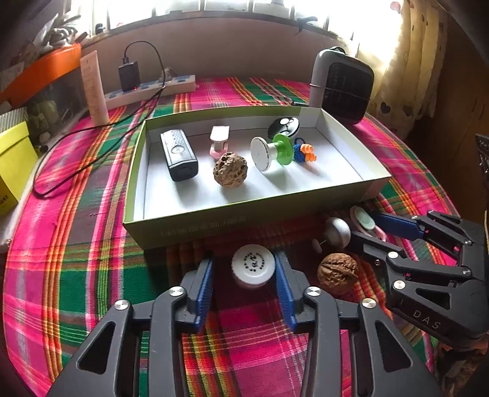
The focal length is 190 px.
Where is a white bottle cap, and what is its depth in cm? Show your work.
Pixel: (253, 264)
Edges: (232, 270), (274, 262)
Size in pixels = sqrt((274 - 232)^2 + (270 - 262)^2) = 43 px
Real size ≈ 2.6 cm
Distance from the camera = focal length * real size / size in pixels = 190 * 2.6 / 43 = 11.5 cm
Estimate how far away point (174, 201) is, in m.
0.15
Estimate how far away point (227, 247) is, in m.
0.13
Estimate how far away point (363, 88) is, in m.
0.23
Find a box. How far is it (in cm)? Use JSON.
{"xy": [156, 219], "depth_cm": 10.2}
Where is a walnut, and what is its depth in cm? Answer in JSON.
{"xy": [338, 269], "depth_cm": 10.5}
